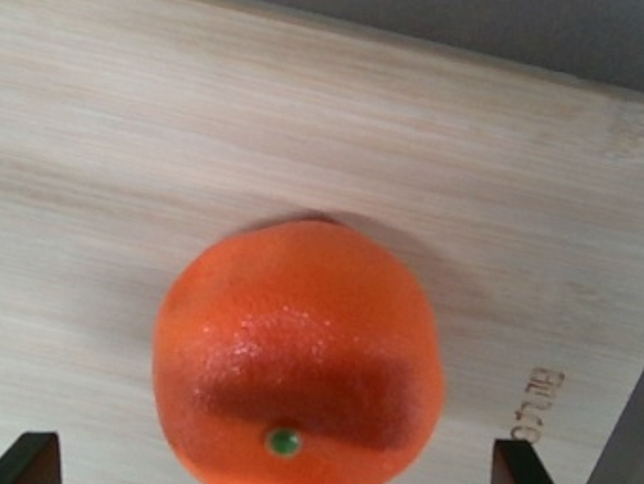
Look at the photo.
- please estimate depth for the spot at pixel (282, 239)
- 0.183 meters
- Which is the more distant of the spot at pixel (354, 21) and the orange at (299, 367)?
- the spot at pixel (354, 21)
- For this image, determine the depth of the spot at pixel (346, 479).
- 0.177 meters
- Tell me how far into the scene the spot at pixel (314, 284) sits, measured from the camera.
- 0.170 meters
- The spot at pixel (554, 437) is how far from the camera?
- 0.235 meters
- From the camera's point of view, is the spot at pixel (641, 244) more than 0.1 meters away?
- yep
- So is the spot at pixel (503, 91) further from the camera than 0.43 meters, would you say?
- nope
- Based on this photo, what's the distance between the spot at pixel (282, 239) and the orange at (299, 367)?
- 0.034 meters
